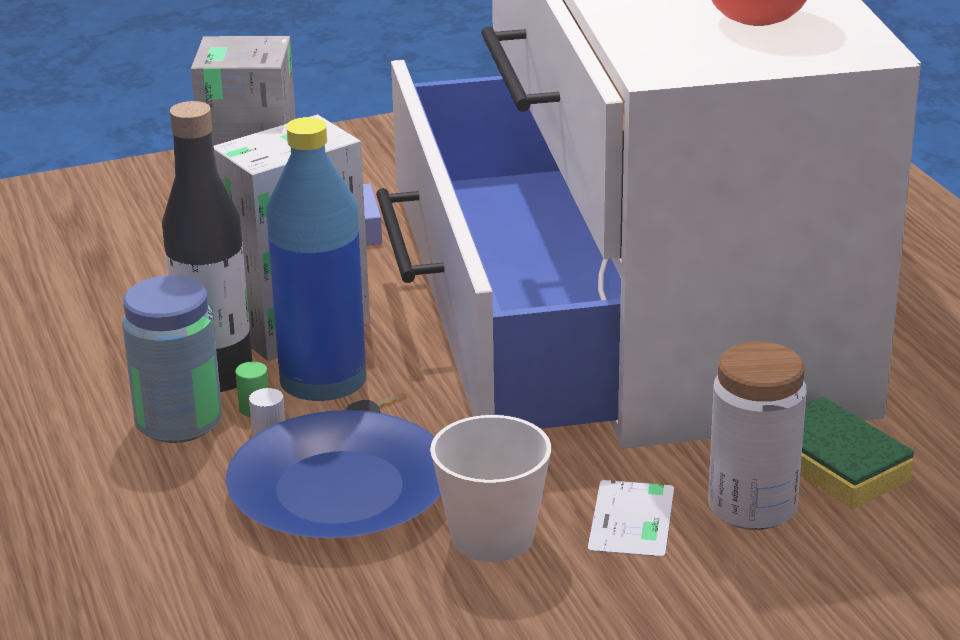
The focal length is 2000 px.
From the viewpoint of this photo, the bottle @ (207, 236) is 1.52 metres away.
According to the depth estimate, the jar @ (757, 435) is 1.37 metres from the camera.
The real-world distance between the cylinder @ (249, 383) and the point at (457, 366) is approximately 0.17 metres.
